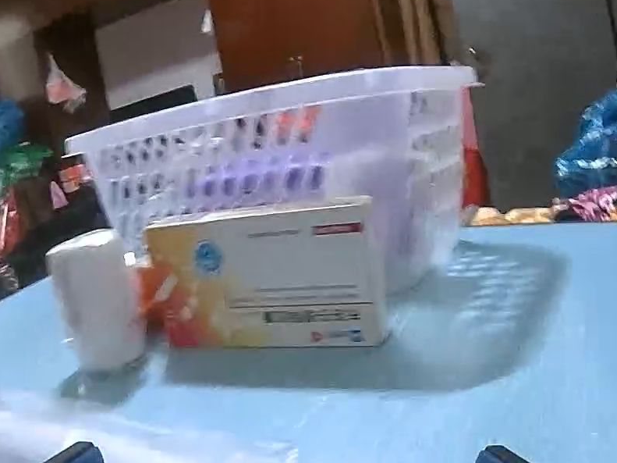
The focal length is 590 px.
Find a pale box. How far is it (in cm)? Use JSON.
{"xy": [271, 272], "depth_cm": 28.7}
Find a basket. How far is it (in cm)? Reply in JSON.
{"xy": [282, 179], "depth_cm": 33.2}
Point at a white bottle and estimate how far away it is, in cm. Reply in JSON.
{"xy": [95, 308], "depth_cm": 29.4}
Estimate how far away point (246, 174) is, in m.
0.34
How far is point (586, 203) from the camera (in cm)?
125.1
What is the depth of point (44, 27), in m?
2.95
